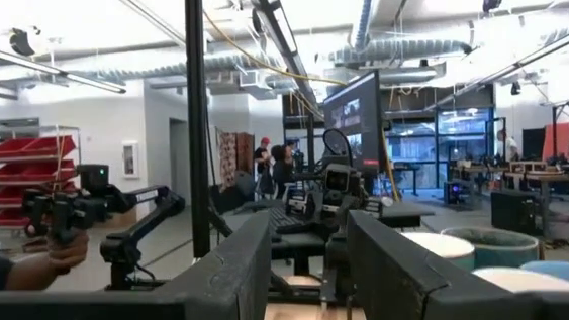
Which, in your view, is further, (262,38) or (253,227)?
(262,38)

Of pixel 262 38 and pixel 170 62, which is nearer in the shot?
pixel 262 38

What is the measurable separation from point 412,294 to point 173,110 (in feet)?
20.28

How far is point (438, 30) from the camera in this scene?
428.8 centimetres

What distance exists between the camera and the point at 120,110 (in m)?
5.10

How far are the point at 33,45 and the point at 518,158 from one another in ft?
22.79

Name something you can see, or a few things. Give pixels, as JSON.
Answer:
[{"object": "controller", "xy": [63, 215]}]

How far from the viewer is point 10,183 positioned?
13.350ft

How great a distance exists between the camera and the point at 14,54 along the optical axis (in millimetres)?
4117

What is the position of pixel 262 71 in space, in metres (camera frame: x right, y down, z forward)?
(-0.356, -1.413, 5.249)

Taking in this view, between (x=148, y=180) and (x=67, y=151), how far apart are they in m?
1.15

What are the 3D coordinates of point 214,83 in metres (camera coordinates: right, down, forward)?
(-1.127, -1.237, 5.307)

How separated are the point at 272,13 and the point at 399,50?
77.37 inches

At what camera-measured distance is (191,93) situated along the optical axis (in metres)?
0.79

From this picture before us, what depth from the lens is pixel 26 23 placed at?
394.0 centimetres

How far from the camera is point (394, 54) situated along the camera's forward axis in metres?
4.46

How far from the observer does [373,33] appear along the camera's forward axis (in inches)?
170.59

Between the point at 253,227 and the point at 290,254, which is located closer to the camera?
the point at 253,227
